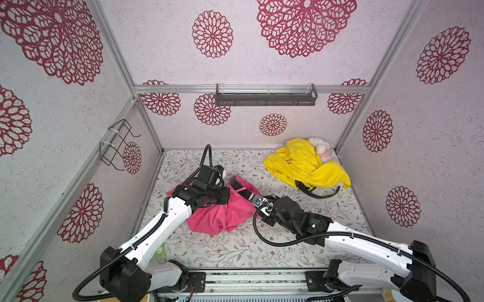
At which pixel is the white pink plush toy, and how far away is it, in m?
(322, 147), 1.025 m
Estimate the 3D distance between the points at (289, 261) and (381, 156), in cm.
66.3
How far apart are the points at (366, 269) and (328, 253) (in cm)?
27.9
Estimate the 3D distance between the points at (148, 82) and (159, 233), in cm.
79.7
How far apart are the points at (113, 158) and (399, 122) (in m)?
1.20
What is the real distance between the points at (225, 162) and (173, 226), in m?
0.71
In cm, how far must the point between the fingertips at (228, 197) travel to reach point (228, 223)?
12.6
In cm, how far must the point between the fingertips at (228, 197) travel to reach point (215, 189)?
14.0
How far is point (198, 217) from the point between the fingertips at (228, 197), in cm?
18.3
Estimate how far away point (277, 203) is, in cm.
56.3
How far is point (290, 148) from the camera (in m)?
1.08
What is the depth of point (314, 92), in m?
0.91
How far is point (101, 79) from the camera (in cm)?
75.0
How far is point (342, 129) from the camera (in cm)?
116.1
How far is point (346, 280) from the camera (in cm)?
61.9
